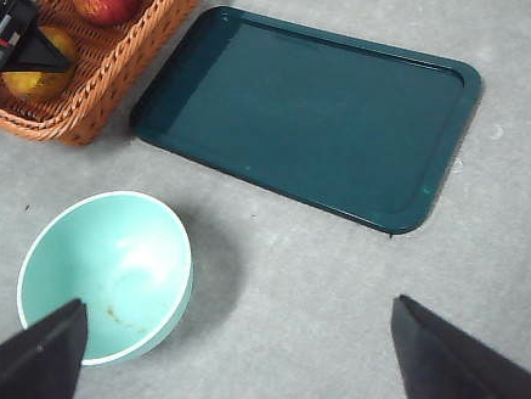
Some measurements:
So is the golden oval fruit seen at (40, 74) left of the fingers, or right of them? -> Left.
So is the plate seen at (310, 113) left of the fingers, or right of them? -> Right.
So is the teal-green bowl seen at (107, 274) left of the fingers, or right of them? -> Left.
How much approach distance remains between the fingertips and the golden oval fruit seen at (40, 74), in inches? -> Approximately 15 inches.
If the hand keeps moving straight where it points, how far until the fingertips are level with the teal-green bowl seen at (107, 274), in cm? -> Approximately 26 centimeters.
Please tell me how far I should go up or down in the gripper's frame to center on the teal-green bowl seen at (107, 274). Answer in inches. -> Down 6 inches.
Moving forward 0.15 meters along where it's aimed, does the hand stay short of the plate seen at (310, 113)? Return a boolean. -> True
